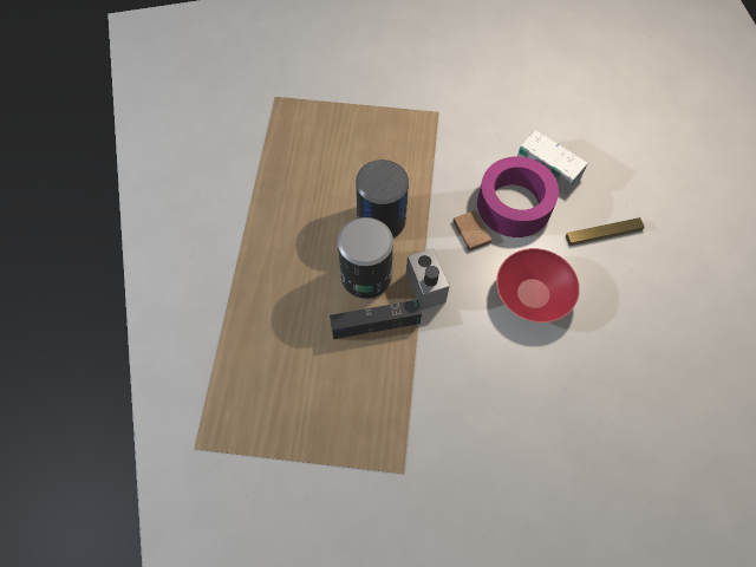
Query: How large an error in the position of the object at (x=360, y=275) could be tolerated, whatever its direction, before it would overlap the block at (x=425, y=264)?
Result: 0.02 m.
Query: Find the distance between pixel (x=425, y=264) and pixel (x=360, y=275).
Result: 0.11 m.
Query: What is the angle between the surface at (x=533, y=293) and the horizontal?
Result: 0°.
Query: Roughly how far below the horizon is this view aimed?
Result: 64°.
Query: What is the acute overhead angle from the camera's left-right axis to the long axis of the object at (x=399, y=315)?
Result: 11°.
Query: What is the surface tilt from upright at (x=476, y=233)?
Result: 90°.
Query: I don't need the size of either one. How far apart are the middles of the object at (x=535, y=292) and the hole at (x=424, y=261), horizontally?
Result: 0.16 m.
